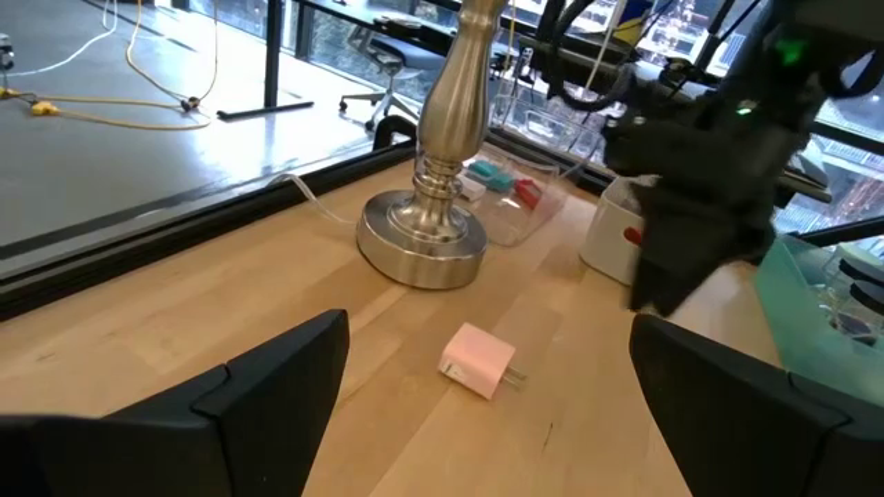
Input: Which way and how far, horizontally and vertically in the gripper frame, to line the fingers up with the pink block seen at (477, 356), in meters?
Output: right: 0.012 m; down: 0.126 m
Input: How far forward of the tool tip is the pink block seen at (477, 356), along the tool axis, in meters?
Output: 0.183 m
